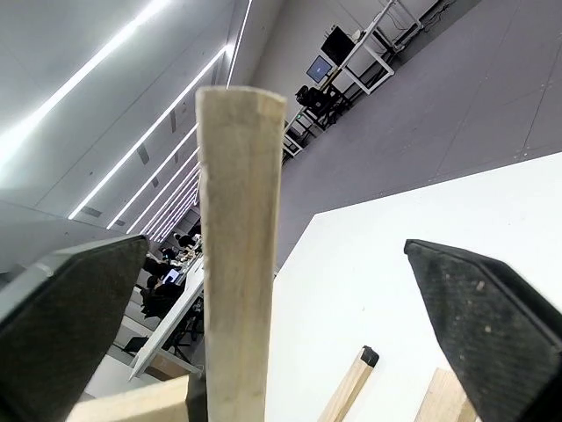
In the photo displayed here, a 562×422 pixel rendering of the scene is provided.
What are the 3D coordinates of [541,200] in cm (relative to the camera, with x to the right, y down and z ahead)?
(27.2, -2.7, 27.5)

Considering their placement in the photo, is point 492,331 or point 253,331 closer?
point 492,331

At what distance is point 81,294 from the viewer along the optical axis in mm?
75

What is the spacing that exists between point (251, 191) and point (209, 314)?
0.05 meters

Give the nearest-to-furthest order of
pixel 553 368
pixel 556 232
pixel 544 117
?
pixel 553 368, pixel 556 232, pixel 544 117

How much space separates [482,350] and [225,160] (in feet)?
0.30

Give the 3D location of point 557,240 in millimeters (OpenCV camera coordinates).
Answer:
(253, 12, 240)

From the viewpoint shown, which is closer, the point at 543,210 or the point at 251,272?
the point at 251,272

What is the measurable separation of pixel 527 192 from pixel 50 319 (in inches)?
16.12

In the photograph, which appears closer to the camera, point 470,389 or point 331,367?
point 470,389

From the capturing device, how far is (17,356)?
65 millimetres

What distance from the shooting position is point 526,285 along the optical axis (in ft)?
0.23

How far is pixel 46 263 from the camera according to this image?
7.2cm

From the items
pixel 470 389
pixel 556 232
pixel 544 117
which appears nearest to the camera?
pixel 470 389

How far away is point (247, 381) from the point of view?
0.10 m

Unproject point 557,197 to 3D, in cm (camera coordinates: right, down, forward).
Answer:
(27.8, -2.9, 26.4)

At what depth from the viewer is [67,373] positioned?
75mm

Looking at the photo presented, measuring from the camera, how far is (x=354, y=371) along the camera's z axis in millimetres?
319

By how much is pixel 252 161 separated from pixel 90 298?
6.2 cm

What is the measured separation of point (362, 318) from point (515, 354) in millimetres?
346

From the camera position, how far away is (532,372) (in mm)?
63

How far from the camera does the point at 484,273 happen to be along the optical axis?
6.8cm

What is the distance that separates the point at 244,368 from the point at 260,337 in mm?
12
